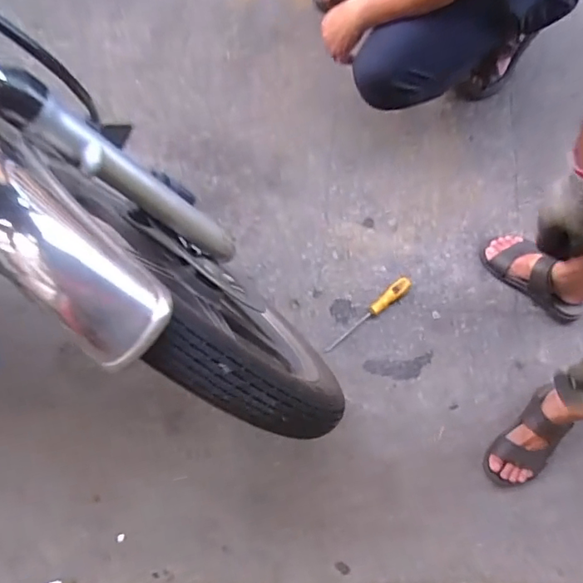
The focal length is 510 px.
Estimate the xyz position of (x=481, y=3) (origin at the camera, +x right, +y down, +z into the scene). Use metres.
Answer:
(0.389, -0.571, 1.116)

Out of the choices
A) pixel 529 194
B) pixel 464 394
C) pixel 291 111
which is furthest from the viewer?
pixel 291 111

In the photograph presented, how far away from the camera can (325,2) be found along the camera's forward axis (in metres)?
1.681

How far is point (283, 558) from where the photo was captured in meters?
0.981

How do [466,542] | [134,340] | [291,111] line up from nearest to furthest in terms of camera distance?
[134,340]
[466,542]
[291,111]

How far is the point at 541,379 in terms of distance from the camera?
1119 mm

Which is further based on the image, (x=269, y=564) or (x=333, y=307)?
(x=333, y=307)

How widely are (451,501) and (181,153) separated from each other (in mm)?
1109

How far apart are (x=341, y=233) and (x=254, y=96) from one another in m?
0.506

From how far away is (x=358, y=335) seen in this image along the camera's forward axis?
3.816ft

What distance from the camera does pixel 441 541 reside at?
97.3 centimetres

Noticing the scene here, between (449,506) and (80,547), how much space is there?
76.0 cm

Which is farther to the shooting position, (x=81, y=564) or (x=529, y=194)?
(x=529, y=194)

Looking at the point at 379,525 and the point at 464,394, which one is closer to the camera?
the point at 379,525

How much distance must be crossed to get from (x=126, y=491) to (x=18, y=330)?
488 mm

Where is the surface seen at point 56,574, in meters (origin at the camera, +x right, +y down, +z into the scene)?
(-0.474, 0.572, 0.993)

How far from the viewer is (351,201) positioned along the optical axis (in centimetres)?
133.8

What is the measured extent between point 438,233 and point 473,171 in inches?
7.84

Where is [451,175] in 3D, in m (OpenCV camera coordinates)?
(0.411, -0.286, 1.350)

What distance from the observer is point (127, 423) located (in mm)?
1092

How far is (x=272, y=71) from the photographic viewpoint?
157.4cm

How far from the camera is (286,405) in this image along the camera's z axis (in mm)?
590

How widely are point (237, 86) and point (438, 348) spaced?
3.068ft
